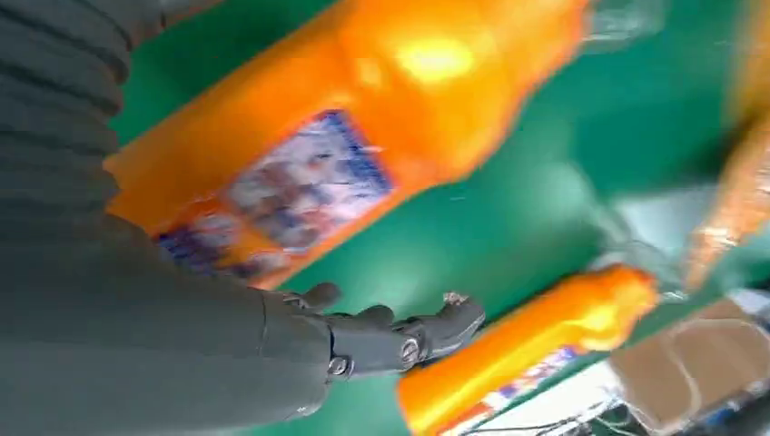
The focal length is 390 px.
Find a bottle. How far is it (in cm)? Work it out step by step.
Pixel: (578, 320)
Edge pixels: (404, 417), (653, 278)
Apparent size = √((653 - 404)² + (417 - 278)²) = 285 px
True size ≈ 26.3 cm
Depth = focal length × true size / apparent size = 390 × 26.3 / 285 = 36.0 cm
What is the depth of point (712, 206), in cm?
39.3
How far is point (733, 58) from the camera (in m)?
0.256
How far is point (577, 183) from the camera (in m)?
0.292
